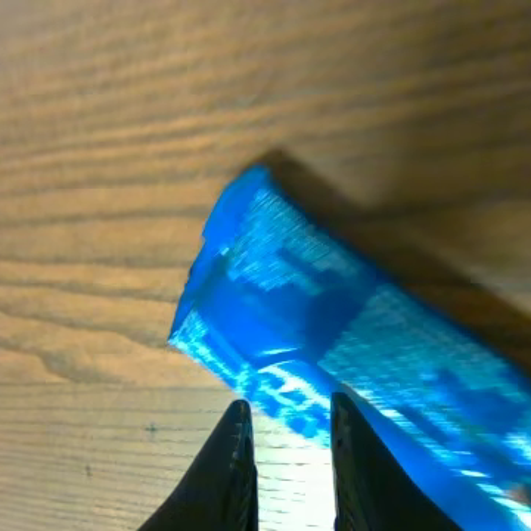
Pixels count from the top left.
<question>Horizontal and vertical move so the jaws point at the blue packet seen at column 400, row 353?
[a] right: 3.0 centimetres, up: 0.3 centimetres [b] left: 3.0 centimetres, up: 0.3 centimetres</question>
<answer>a</answer>
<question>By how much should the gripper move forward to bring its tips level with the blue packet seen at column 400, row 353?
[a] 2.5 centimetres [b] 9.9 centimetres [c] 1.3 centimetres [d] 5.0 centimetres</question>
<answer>a</answer>
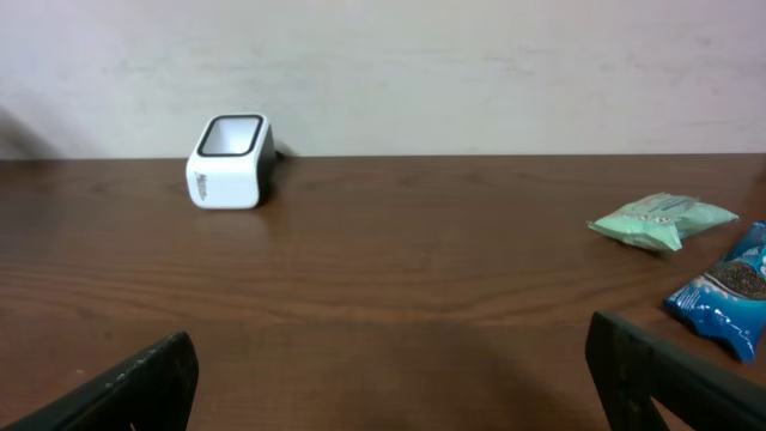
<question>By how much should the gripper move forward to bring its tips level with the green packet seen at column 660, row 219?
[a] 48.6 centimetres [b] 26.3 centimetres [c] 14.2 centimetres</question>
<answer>b</answer>
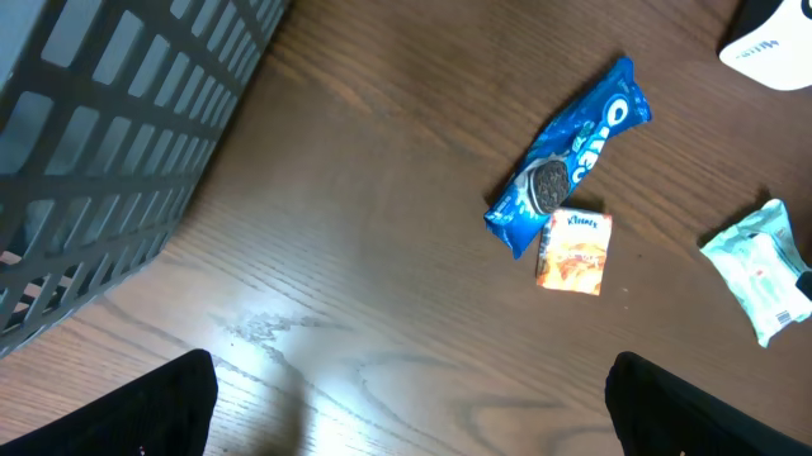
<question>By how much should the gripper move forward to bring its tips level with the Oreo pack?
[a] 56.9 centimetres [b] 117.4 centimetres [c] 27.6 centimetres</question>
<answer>c</answer>
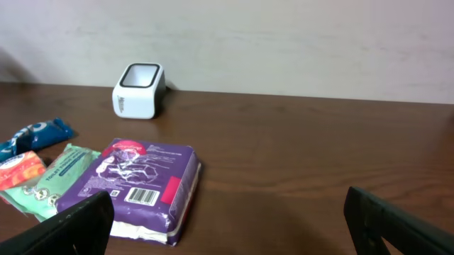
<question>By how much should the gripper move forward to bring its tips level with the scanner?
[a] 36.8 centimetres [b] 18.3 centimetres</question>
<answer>a</answer>
